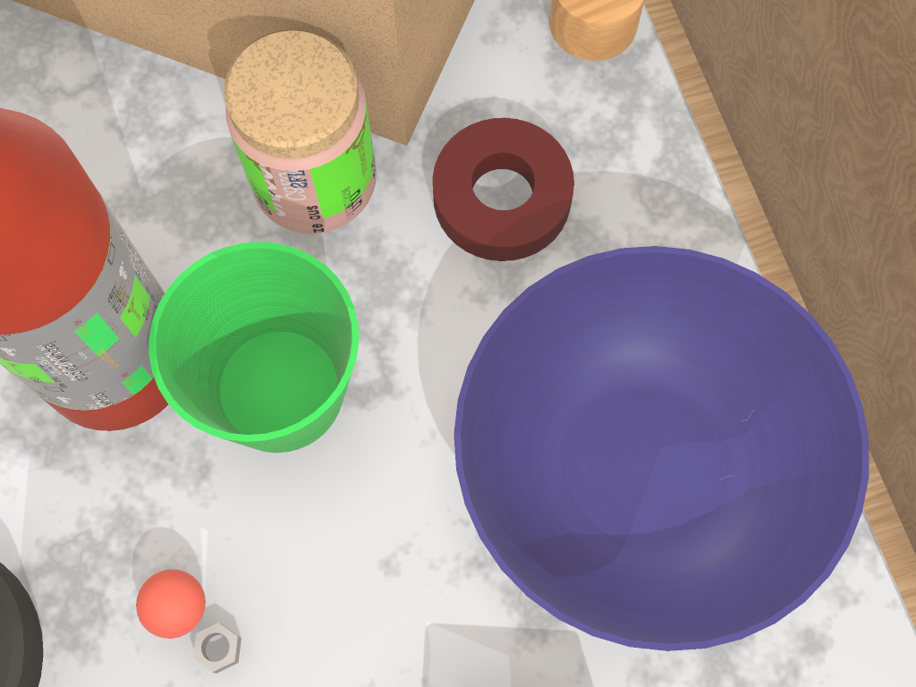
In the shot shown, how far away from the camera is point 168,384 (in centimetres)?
54.8

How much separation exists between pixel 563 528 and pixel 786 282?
99.0cm

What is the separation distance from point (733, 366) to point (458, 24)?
0.234 m

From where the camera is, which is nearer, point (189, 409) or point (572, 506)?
point (189, 409)

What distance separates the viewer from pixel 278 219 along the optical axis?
0.637 meters

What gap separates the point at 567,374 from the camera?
0.614m

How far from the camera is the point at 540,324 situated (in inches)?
23.44

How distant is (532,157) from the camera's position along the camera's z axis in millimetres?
642

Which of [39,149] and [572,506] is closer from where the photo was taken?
[39,149]

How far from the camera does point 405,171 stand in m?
0.661

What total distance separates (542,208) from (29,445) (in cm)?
27.8

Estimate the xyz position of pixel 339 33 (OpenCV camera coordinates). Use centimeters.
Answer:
(-5.5, -14.3, 58.2)

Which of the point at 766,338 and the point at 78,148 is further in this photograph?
the point at 78,148

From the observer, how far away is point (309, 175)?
581mm

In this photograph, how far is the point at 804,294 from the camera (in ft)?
4.899

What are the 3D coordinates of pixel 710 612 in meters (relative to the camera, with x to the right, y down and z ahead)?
(0.112, 0.119, 0.558)

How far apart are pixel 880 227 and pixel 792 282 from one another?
0.270m
